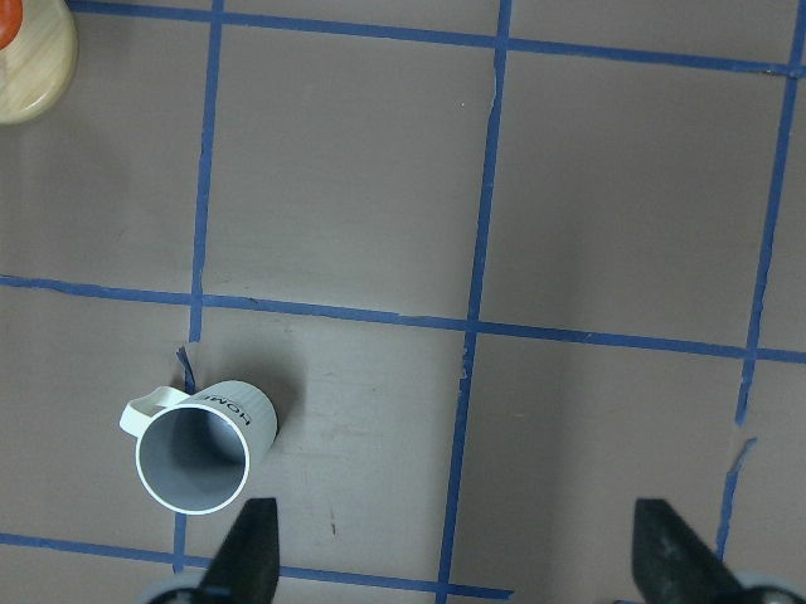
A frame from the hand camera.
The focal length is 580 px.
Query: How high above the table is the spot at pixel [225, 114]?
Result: 0.0 cm
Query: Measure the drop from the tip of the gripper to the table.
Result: 34.8 cm
